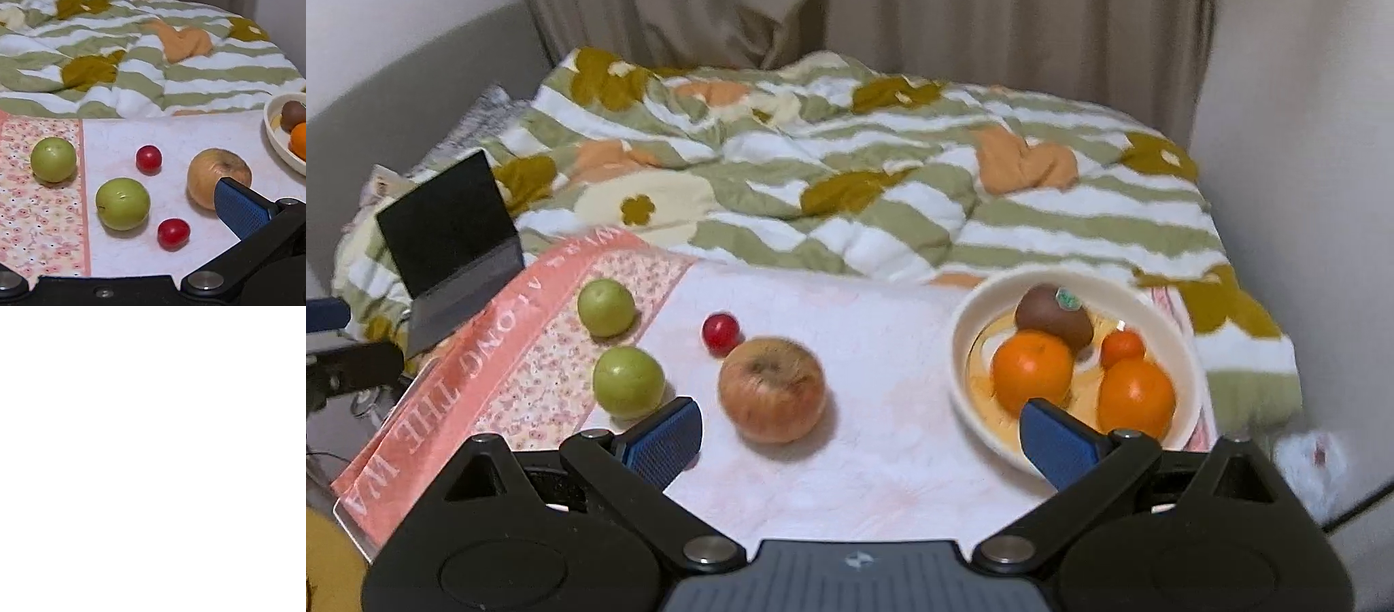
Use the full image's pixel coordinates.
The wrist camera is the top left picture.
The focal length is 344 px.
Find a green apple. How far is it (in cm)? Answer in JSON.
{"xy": [122, 203], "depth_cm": 31.8}
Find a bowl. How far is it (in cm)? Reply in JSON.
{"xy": [273, 133], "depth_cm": 43.0}
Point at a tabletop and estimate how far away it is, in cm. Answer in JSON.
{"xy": [197, 133], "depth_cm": 47.2}
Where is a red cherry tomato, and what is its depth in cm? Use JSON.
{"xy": [172, 233], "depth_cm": 31.6}
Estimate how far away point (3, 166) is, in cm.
39.5
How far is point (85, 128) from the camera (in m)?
0.464
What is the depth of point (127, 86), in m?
0.786
